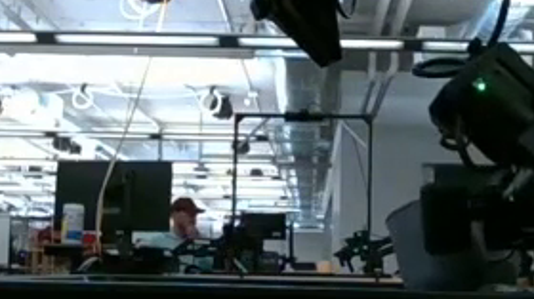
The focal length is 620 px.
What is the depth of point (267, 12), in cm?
68.6
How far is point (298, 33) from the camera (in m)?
0.628
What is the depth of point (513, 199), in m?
0.480
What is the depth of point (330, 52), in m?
0.597
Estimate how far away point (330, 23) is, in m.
0.588
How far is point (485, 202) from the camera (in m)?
0.540
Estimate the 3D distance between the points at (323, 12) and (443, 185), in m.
0.199
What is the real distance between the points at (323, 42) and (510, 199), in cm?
23.1
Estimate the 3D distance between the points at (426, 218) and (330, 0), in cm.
22.2
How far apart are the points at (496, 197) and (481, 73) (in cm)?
14.1
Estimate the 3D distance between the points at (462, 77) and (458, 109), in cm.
2.3
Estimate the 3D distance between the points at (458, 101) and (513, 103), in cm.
3.8
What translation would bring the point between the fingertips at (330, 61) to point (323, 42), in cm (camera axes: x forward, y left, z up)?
-2.9, 0.8, 1.1
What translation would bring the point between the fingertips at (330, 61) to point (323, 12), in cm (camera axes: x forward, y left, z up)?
-3.6, 0.9, 3.8
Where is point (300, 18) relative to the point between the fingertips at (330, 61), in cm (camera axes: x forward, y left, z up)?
-4.4, 3.0, 3.0
